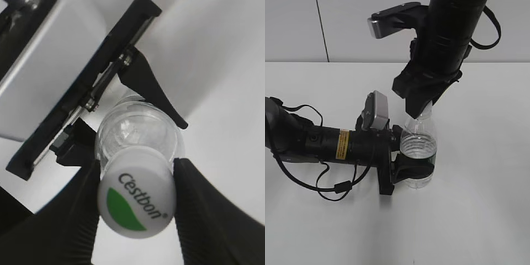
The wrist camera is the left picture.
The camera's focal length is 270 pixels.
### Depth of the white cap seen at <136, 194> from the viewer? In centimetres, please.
9.7 centimetres

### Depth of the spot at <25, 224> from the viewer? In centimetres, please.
7.5 centimetres

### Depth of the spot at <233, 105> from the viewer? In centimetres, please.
25.0 centimetres

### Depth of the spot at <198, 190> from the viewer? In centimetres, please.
8.9 centimetres

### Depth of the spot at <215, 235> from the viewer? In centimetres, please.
6.7 centimetres

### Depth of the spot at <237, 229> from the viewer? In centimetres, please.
6.9 centimetres

